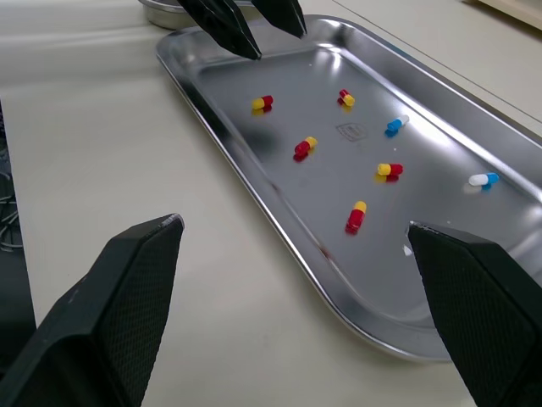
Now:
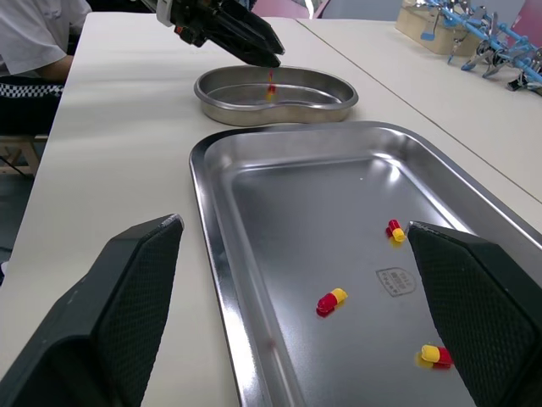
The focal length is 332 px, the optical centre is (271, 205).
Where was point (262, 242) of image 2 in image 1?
[239, 117]
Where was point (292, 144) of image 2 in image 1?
hidden
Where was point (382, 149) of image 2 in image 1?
[324, 39]
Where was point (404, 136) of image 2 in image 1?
[340, 24]
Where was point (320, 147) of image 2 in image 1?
[271, 41]
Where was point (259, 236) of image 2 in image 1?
[235, 113]
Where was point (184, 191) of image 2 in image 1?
[156, 87]
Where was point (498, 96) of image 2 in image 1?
out of view
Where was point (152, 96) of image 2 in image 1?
[90, 10]
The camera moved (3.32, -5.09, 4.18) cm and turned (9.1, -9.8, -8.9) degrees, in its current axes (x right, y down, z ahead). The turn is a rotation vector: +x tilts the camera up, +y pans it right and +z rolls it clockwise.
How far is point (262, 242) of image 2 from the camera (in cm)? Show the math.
In image 1: (239, 117)
Lens distortion: small
With the camera's turn undone = (239, 117) rotated by (-9.1, 9.8, 8.9) degrees = (306, 172)
Parallax in y = 172 - 242 = -70 px
Pixels from centre = 172 - 205 = -33 px
Depth = (focal length * move down - pixels from centre * move ahead) / parallax = (332 * (-5.09) - (-33) * 4.18) / (-70) = (-1689.88 - (-137.94)) / (-70) = -1551.94 / (-70) = 22.2 cm
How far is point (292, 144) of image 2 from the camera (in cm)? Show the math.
In image 1: hidden, so can't triangulate
Depth by eye ~ 28.5 cm
